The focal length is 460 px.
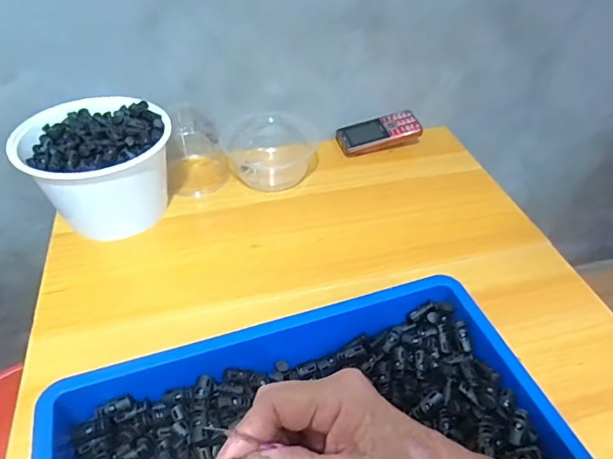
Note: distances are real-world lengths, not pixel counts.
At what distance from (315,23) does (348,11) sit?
0.05 metres

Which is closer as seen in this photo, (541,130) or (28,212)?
(28,212)

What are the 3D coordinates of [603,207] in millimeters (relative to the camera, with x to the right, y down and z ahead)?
(738, -56, 1112)

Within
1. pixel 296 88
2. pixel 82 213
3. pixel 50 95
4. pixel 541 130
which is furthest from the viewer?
pixel 541 130

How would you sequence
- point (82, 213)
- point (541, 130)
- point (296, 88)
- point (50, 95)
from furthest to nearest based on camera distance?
point (541, 130)
point (296, 88)
point (50, 95)
point (82, 213)

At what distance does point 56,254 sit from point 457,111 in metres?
0.65

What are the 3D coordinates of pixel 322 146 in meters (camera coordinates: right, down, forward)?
(0.027, -0.133, 0.739)

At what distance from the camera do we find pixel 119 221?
0.57 metres

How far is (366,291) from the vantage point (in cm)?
52.4

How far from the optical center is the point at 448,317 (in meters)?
0.43

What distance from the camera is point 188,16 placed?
22.61 inches

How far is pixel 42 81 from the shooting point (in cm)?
59.1

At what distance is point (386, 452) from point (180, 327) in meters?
0.30

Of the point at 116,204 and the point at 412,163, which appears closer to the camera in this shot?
the point at 116,204

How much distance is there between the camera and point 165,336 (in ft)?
1.54

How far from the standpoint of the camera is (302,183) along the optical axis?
66.1 cm

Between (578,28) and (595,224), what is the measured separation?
561 mm

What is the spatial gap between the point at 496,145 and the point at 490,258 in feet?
1.37

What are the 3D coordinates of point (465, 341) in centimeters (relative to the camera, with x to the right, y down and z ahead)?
(14.3, 10.0, 40.9)

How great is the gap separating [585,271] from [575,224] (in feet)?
0.54

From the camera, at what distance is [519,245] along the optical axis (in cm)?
57.3

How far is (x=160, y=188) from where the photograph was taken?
59.8 cm

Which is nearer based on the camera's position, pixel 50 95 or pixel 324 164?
pixel 50 95
